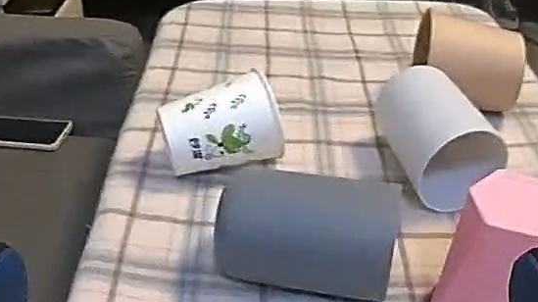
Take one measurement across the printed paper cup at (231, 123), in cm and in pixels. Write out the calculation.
Physical size ≈ 8.4 cm
Endpoints: (165, 141), (279, 111)
Size in pixels = √((279 - 165)² + (141 - 111)²) = 118 px
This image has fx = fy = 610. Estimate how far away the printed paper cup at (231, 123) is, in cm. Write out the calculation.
Distance from the camera = focal length × physical size / size in pixels = 610 × 8.4 / 118 = 43.4 cm
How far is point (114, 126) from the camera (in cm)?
84.2
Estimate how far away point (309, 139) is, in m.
0.492
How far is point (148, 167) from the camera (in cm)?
45.6
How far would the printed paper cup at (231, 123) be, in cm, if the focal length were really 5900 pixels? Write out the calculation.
Distance from the camera = focal length × physical size / size in pixels = 5900 × 8.4 / 118 = 420.0 cm
